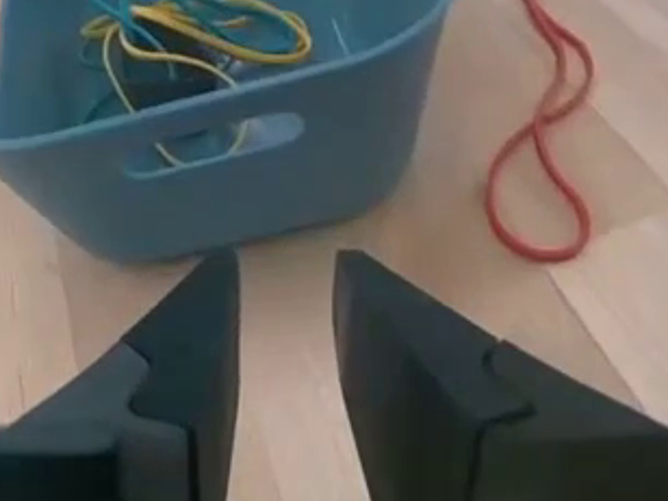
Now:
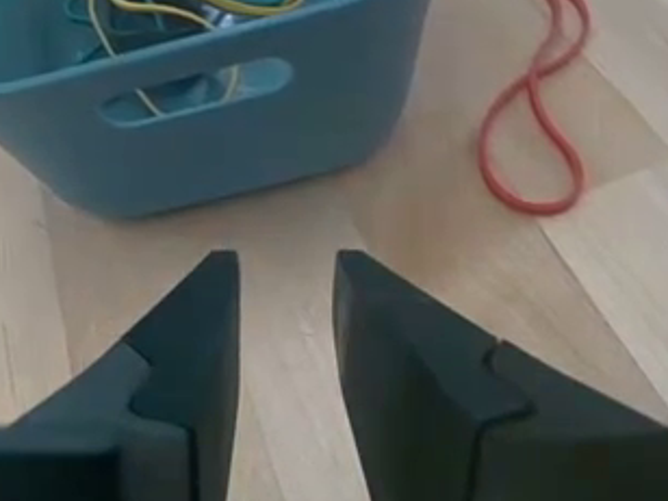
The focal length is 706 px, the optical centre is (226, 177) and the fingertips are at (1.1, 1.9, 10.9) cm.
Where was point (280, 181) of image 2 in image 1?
[292, 227]
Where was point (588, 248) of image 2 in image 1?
[596, 295]
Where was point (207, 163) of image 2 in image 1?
[220, 211]
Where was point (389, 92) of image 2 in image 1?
[397, 143]
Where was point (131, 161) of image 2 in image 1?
[147, 210]
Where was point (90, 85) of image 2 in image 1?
[108, 140]
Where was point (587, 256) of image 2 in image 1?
[595, 303]
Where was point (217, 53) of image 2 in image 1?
[232, 108]
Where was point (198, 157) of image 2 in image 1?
[212, 205]
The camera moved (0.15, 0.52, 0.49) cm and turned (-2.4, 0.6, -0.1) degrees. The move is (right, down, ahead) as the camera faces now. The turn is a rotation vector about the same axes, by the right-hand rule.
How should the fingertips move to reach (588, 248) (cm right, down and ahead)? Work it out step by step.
In image 1: (596, 295)
Lens distortion: small
Corrected for the turn = (596, 295) rotated by (2.4, -0.6, 0.1) degrees = (584, 265)
Shift in y = 265 − 248 = 17 px
Pixels from centre = 265 − 177 = 88 px
Depth = (focal length × move down − pixels from centre × move ahead) / shift = (706 × 0.52 − 88 × 0.49) / 17 = (367.12 − 43.12) / 17 = 324 / 17 = 19.1 cm
Right of the camera = (x − centre x) × depth / focal length = (588 − 226) × 19.1 / 706 = 9.8 cm
Down from the camera = (y − centre y) × depth / focal length = (248 − 177) × 19.1 / 706 = 1.9 cm
From the fingertips = (right, down, depth) − fingertips = (9.8, 1.9, 19.1) − (1.1, 1.9, 10.9) = (8.7, 0.0, 8.2) cm
Would the fingertips close on that exact spot? no
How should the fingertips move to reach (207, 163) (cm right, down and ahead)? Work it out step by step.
In image 1: (220, 211)
Lens distortion: small
Corrected for the turn = (220, 211) rotated by (2.4, -0.6, 0.1) degrees = (213, 181)
Shift in y = 181 − 163 = 18 px
Pixels from centre = 181 − 177 = 4 px
Depth = (focal length × move down − pixels from centre × move ahead) / shift = (706 × 0.52 − 4 × 0.49) / 18 = (367.12 − 1.96) / 18 = 365.16 / 18 = 20.3 cm
Right of the camera = (x − centre x) × depth / focal length = (207 − 226) × 20.3 / 706 = -0.5 cm
Down from the camera = (y − centre y) × depth / focal length = (163 − 177) × 20.3 / 706 = -0.4 cm
From the fingertips = (right, down, depth) − fingertips = (-0.5, -0.4, 20.3) − (1.1, 1.9, 10.9) = (-1.6, -2.3, 9.4) cm
Would the fingertips close on that exact spot? no
